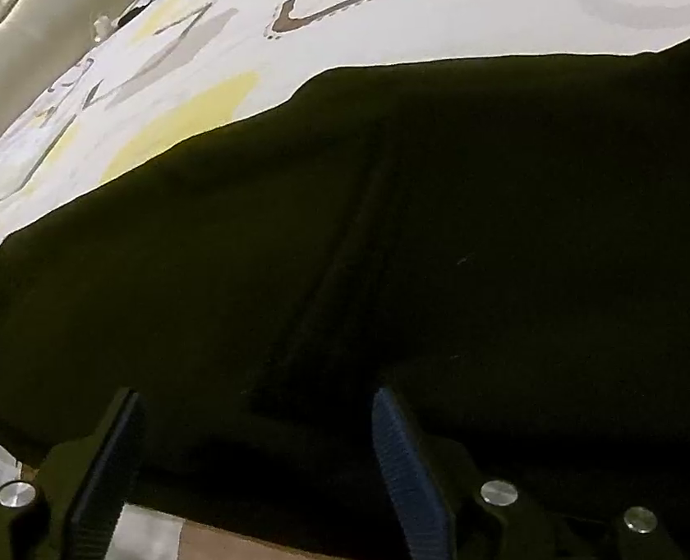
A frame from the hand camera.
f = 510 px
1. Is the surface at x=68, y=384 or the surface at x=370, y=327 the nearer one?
the surface at x=370, y=327
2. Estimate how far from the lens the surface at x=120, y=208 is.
284 mm
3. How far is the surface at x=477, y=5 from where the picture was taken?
310 mm
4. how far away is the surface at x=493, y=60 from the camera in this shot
229 mm
